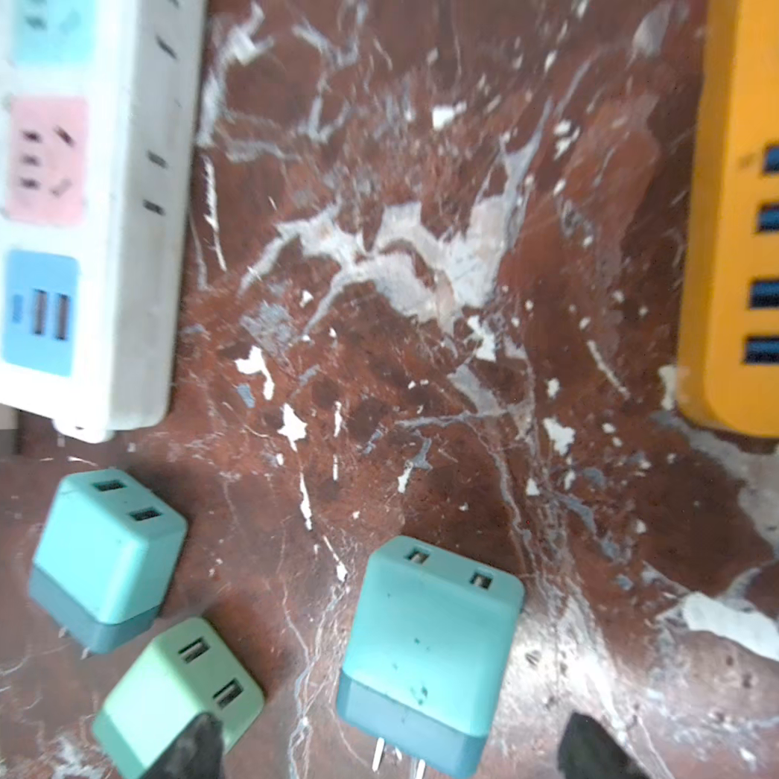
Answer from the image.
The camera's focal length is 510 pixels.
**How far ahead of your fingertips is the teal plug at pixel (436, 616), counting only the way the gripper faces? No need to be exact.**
0.03m.

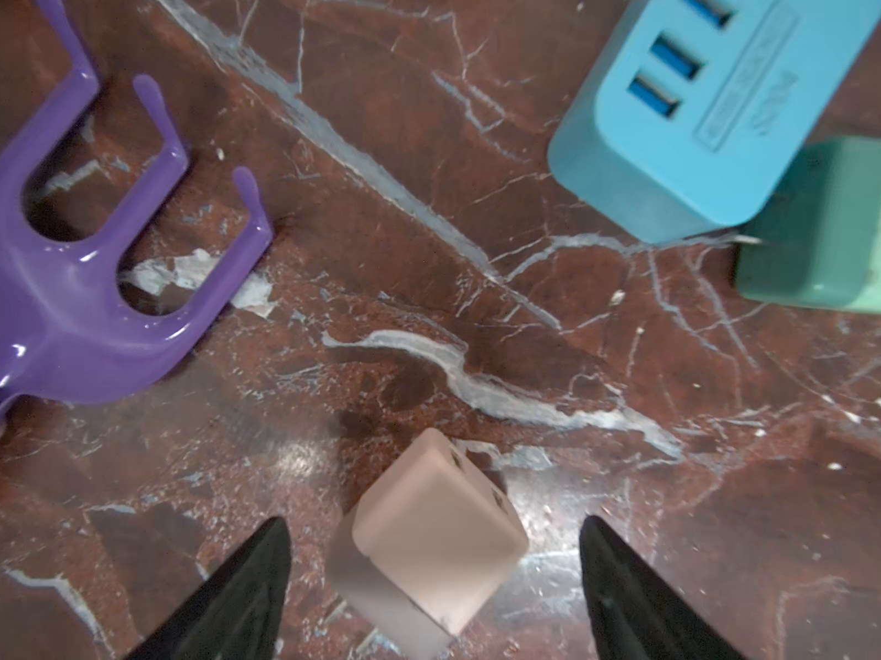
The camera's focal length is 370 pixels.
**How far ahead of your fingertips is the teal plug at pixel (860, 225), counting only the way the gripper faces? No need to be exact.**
0.03m.

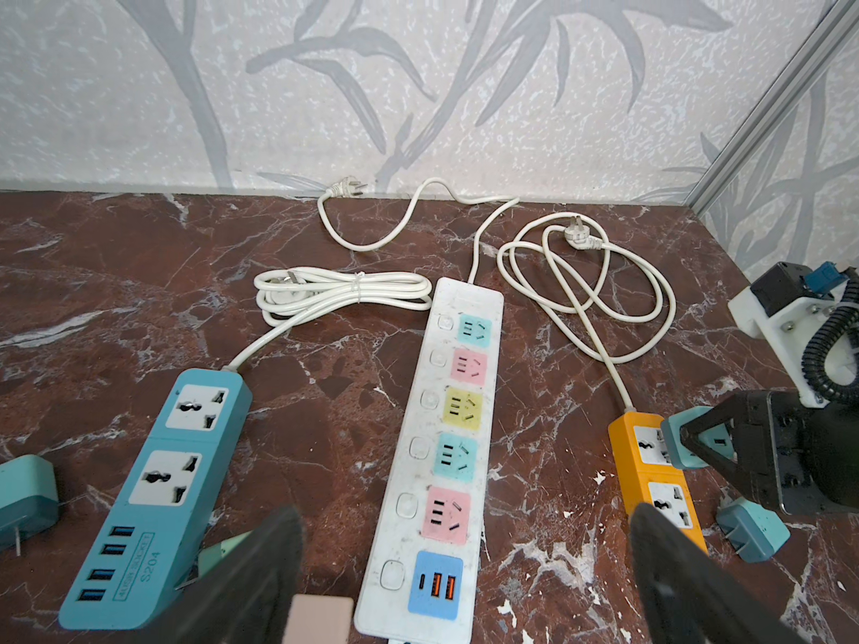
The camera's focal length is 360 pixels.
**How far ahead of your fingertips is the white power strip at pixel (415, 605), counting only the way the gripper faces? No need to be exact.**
0.08m.

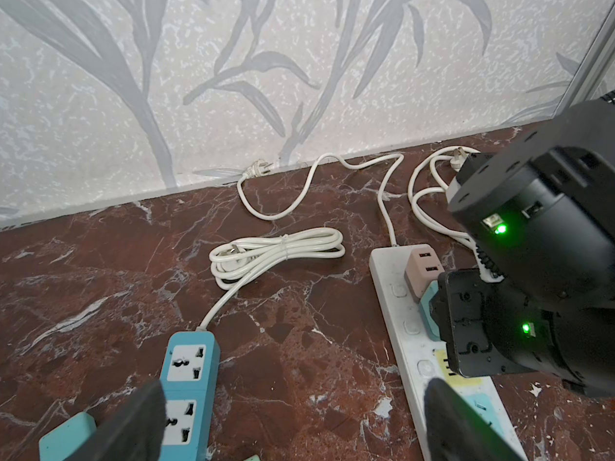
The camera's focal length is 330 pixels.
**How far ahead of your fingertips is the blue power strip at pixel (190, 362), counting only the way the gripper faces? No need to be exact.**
0.17m.

